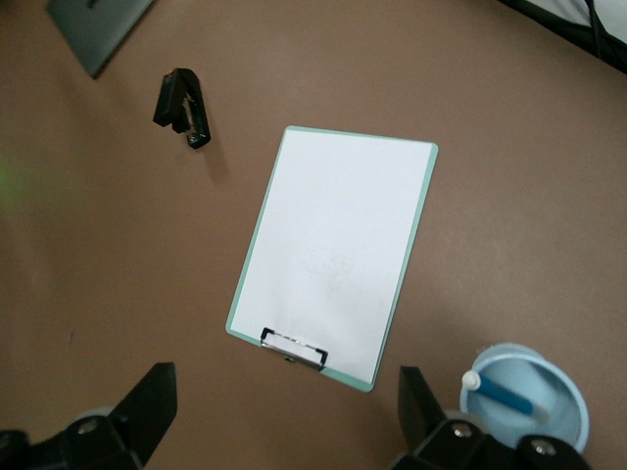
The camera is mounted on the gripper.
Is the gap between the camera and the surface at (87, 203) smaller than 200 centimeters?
Yes.
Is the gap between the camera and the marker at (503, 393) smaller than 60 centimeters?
Yes.
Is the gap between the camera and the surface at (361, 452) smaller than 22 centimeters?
No.
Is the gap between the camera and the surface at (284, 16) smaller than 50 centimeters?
No.
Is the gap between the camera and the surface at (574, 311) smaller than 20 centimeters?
No.
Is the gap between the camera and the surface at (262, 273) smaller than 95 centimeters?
Yes.
